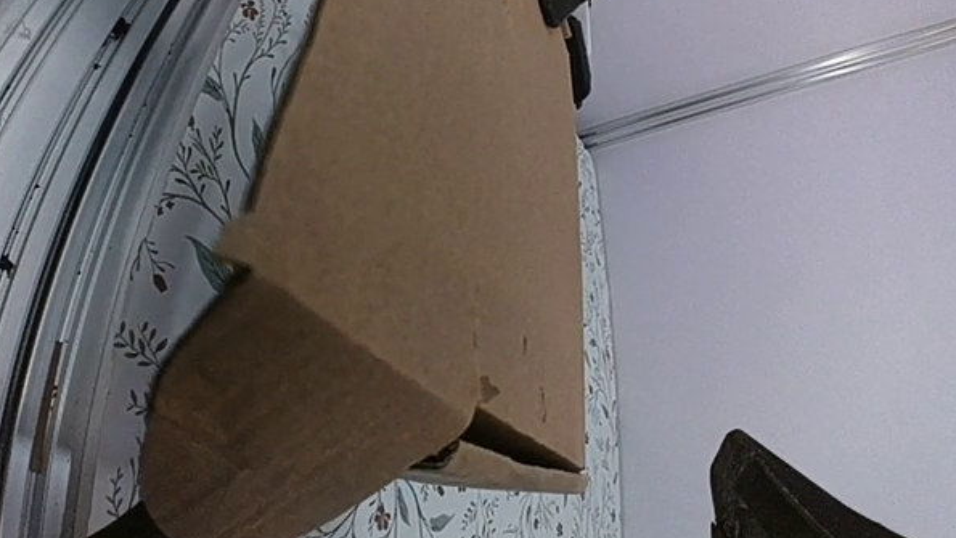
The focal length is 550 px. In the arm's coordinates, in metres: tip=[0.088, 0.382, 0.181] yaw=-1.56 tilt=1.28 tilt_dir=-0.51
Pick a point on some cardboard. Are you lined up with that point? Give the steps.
Cardboard: pixel (302, 405)
Where the gripper would land if it went straight down: (104, 447)
Gap right in the image ≈ -0.056 m, after correcting for the viewing angle (in raw pixels, the point is right of the landing spot)
Gap up in the image ≈ 0.005 m
Image right, in the arm's axes = (cos(yaw), sin(yaw)) = (cos(-1.56), sin(-1.56)) = (0.011, -1.000)
Image up, in the arm's axes = (-sin(yaw), cos(yaw)) = (1.000, 0.011)
Move = gap right · image right + gap up · image up = -0.056 · (0.011, -1.000) + 0.005 · (1.000, 0.011) = (0.004, 0.056) m
New position = tip + move = (0.088, 0.382) + (0.004, 0.056) = (0.092, 0.438) m
Distance to move = √(0.004² + 0.056²) = 0.056 m
Lined up (within 0.02 m)? 0.056 ≥ 0.02, so no
